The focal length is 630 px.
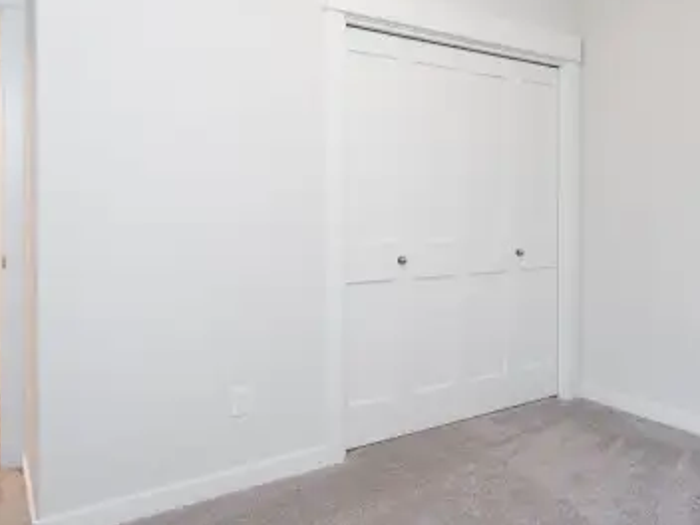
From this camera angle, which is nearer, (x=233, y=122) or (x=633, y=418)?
(x=233, y=122)

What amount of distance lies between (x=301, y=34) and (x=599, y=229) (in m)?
1.97

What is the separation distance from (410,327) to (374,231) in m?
0.52

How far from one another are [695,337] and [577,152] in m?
1.17

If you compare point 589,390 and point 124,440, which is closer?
point 124,440

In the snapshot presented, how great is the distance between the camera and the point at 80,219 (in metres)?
2.20

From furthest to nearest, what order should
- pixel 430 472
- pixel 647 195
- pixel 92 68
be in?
pixel 647 195 → pixel 430 472 → pixel 92 68

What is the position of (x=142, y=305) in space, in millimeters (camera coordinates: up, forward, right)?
(-145, 2325, -728)

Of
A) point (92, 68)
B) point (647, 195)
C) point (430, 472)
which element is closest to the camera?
point (92, 68)

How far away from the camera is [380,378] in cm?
301

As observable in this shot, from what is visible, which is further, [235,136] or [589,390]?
[589,390]

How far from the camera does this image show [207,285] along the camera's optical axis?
2.45 meters

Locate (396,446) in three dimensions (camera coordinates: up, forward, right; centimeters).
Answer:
(-84, 297, 22)

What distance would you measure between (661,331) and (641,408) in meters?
0.43

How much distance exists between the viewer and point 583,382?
3597 mm

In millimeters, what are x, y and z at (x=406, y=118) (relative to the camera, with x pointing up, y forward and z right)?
(688, 2957, 275)

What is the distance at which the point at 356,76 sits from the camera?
280cm

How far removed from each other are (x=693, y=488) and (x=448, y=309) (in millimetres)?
1301

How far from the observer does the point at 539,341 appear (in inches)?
139

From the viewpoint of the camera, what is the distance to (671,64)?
9.83 feet

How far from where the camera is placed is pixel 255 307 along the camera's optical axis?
2561 mm

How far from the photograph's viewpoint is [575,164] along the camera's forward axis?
3484 mm

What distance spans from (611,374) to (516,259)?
831 mm
